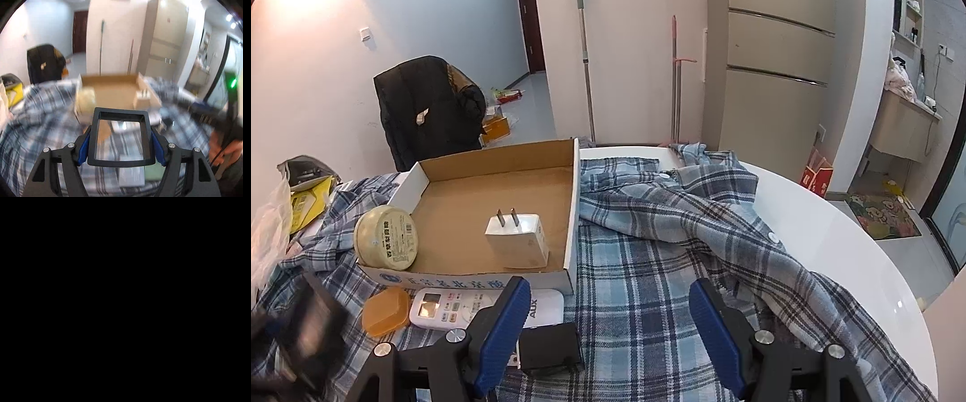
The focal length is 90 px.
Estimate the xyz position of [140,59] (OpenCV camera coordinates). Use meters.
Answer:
(0.323, -0.733, 1.446)

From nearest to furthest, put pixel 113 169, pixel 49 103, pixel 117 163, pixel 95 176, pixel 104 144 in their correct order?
pixel 117 163
pixel 95 176
pixel 113 169
pixel 104 144
pixel 49 103

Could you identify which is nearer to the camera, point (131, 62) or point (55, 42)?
point (131, 62)

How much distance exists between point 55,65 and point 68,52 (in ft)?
8.920

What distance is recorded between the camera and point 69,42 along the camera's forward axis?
2729 mm

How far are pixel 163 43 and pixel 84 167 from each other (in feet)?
4.577

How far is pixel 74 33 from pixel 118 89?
169.12 inches

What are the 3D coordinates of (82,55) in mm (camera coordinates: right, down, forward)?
(-1607, -1946, 3271)

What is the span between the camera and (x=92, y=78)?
333mm

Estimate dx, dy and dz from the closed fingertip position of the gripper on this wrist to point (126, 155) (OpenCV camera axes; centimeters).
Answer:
(1.1, 8.0, 4.9)

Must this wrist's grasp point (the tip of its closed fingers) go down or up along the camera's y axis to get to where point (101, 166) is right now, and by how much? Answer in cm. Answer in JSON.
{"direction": "down", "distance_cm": 2.4}

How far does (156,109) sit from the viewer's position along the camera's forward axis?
0.874 ft

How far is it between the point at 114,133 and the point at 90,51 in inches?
62.55

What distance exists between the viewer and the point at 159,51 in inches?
41.80

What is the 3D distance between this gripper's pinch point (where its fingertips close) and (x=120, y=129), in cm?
8.8

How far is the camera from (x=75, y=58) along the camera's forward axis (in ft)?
9.538

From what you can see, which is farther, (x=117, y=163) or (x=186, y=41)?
(x=186, y=41)

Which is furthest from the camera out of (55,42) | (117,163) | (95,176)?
(55,42)

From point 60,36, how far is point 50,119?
3365 millimetres

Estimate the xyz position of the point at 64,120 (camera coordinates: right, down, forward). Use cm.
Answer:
(-15.5, 4.9, 22.0)

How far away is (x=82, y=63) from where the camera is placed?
254.1cm

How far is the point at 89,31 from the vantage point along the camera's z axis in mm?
1137

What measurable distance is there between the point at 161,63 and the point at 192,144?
125.3cm

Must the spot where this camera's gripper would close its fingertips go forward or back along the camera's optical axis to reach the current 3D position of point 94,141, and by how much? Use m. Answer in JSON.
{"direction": "back", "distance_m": 0.046}

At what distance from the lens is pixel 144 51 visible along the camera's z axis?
125.2 centimetres

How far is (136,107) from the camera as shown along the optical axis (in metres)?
0.284

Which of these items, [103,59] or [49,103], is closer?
[49,103]
